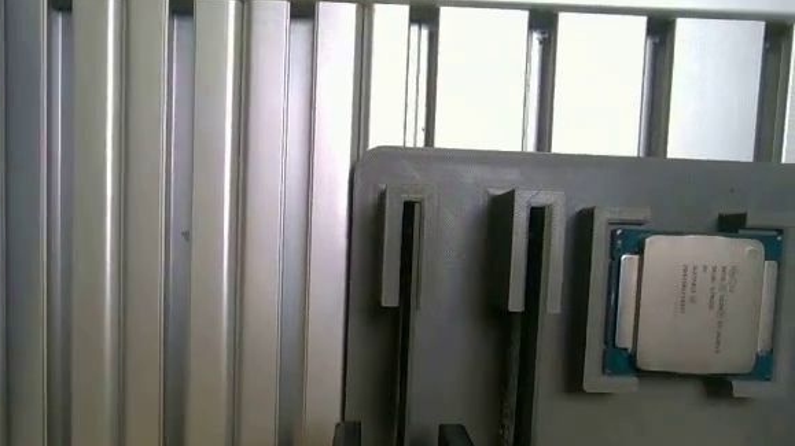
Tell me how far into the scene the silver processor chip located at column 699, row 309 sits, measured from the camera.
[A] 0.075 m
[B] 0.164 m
B
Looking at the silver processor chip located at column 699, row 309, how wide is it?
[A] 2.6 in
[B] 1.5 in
B
